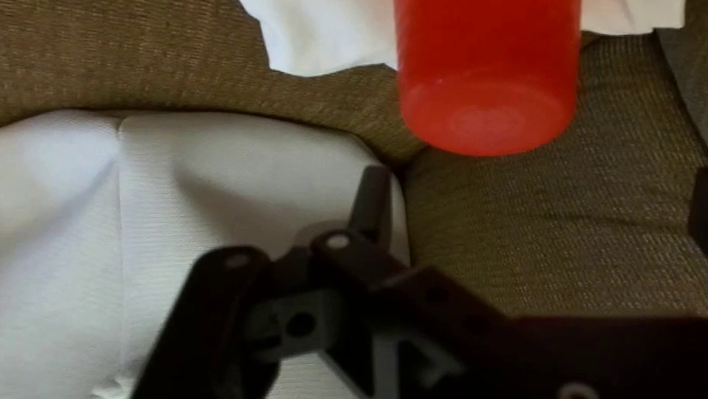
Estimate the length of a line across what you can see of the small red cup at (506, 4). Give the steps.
Actual span ~ 6.2 cm
Opposite edges: (394, 4), (579, 4)
Span in the image = 579 - 394 = 185 px
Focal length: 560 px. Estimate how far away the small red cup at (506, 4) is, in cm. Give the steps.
Depth = focal length * actual span / span in the image = 560 * 6.2 / 185 = 18.8 cm
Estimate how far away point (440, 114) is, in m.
0.174
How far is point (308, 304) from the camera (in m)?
0.114
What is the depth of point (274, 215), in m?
0.387
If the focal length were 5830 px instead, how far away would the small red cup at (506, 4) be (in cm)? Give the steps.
Depth = focal length * actual span / span in the image = 5830 * 6.2 / 185 = 195.4 cm
